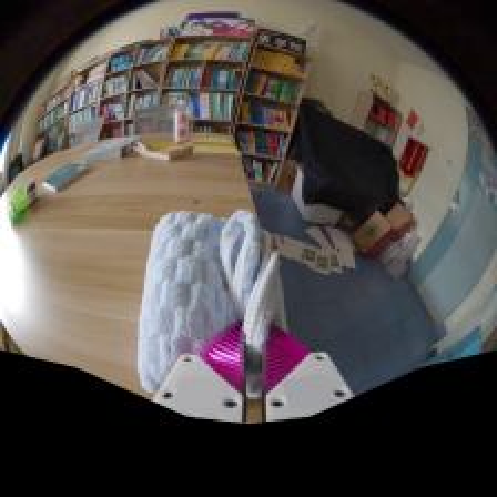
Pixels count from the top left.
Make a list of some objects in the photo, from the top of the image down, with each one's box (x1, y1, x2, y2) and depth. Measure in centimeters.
wooden bookshelf: [351, 91, 402, 146]; 162.7 cm
white bottle: [173, 95, 191, 144]; 59.1 cm
black cloth cover: [288, 98, 399, 220]; 159.2 cm
open yellow book: [133, 142, 193, 160]; 58.2 cm
white box: [291, 169, 344, 226]; 179.1 cm
brown cardboard box: [386, 204, 415, 242]; 140.2 cm
brown cardboard box: [353, 211, 393, 257]; 147.7 cm
white plastic bag: [379, 231, 419, 280]; 139.7 cm

